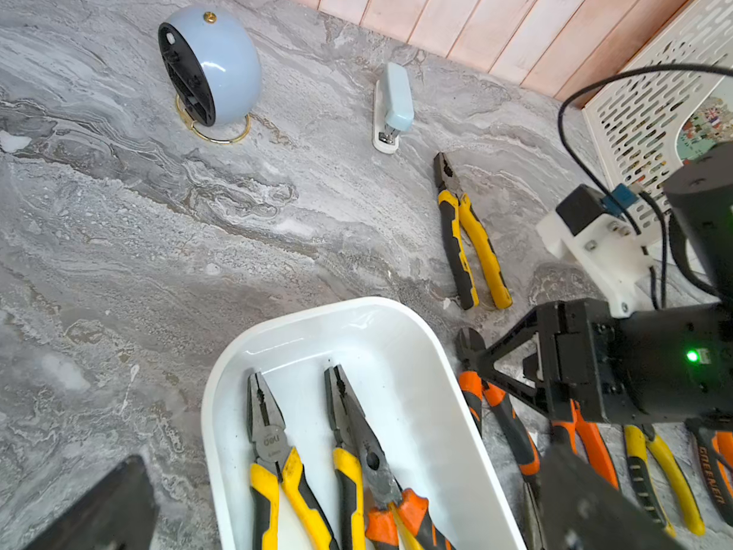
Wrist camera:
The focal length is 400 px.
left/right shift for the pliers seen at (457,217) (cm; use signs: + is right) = 11.4
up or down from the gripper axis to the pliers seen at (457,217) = down
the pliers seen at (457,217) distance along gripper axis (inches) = 12.2
